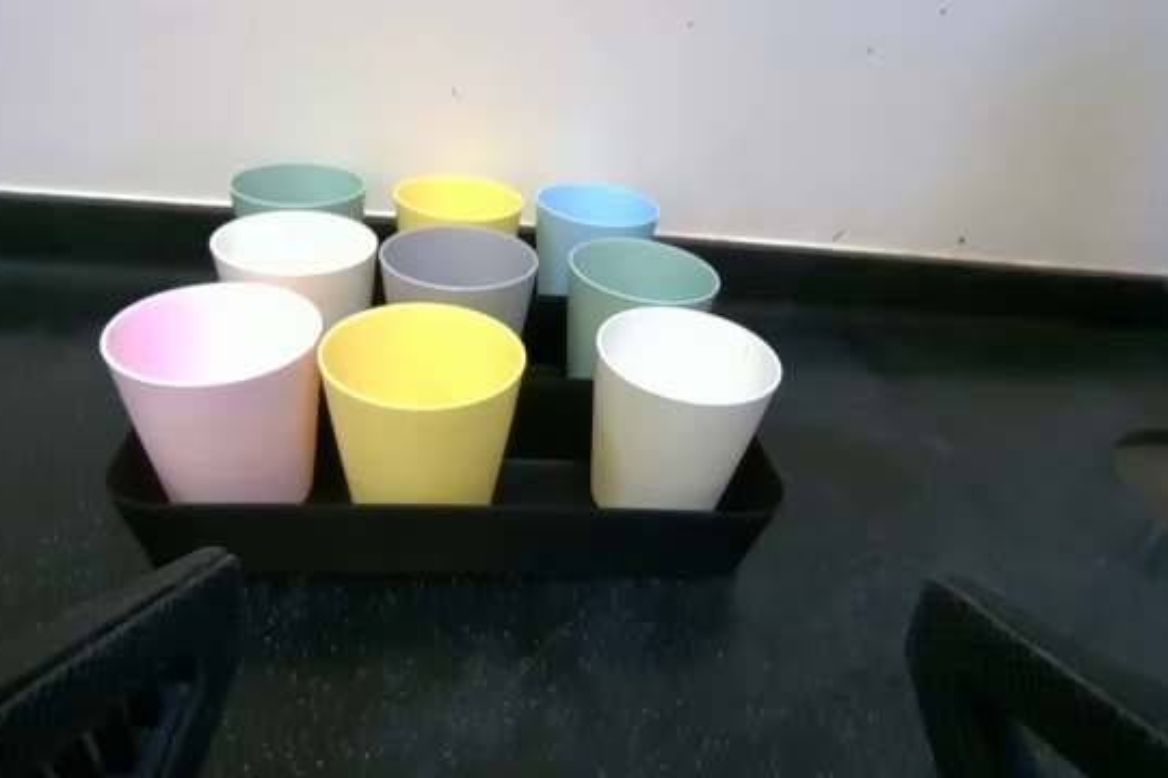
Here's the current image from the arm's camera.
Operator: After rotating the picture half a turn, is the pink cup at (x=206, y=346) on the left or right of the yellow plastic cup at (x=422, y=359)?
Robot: Right
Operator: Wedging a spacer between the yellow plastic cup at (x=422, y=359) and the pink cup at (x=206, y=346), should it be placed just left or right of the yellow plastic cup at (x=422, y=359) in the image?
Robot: Left
